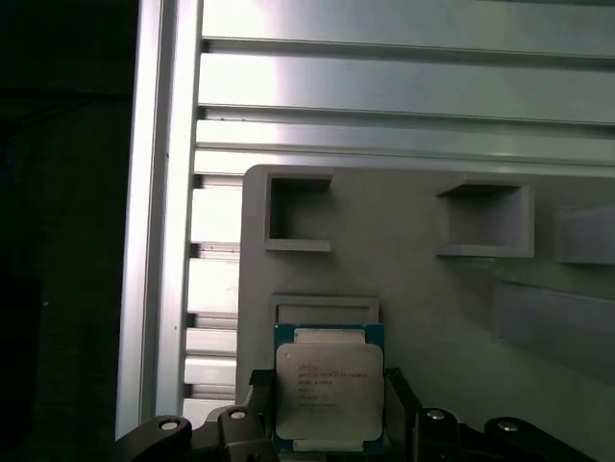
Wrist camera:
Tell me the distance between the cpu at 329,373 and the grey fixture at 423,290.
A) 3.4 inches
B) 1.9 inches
A
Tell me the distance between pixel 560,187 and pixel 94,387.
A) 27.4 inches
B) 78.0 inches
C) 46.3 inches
C
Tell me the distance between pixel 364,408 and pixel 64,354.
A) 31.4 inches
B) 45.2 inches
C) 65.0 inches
B
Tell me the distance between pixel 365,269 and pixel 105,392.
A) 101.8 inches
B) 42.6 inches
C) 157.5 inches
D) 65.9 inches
B
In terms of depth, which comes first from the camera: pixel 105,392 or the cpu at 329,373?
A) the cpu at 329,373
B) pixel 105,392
A
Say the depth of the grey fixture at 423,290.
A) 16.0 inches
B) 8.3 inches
B
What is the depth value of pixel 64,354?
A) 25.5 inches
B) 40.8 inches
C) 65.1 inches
B
